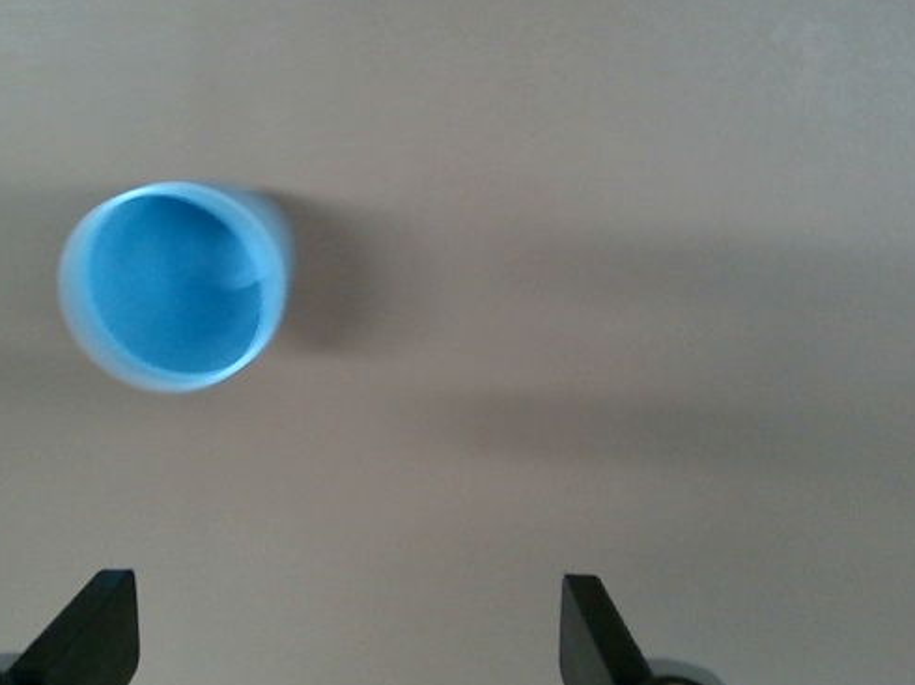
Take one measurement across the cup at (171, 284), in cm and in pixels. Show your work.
Actual span ≈ 8.6 cm
Edge pixels: (151, 388), (192, 183)
Span in pixels = √((192 - 151)² + (388 - 183)²) = 209 px
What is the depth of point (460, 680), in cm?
44.4
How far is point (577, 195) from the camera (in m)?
0.36
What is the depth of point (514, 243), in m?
0.37
